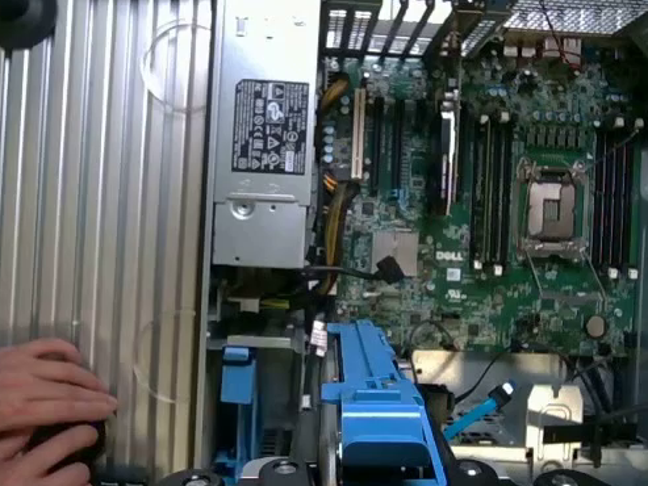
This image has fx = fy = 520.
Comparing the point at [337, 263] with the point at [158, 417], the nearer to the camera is the point at [337, 263].
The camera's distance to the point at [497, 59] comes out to 51 centimeters.
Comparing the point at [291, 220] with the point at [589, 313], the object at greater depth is the point at [589, 313].
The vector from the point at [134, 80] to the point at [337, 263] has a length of 29 centimeters.
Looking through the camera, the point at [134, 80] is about 52 centimeters away.
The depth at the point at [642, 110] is 51 centimeters.
